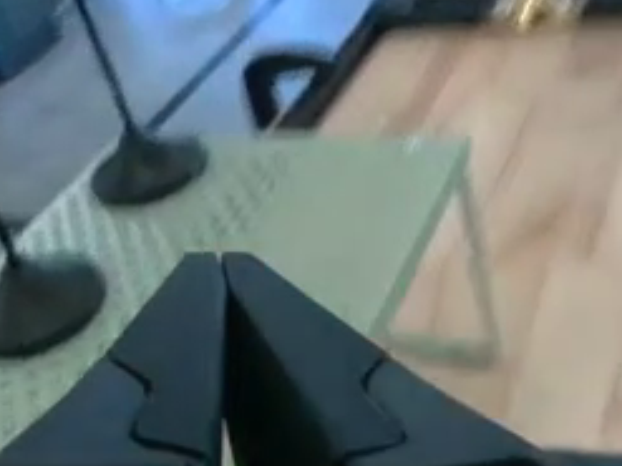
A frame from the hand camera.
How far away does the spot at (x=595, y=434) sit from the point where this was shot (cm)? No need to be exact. roughly 45 centimetres
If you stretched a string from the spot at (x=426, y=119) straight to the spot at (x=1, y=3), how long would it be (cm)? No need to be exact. roughly 327 centimetres
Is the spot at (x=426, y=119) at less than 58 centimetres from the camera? no
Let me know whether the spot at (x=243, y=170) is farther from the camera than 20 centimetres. yes
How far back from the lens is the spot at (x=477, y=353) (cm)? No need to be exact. roughly 51 centimetres
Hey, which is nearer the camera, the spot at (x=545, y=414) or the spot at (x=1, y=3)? the spot at (x=545, y=414)
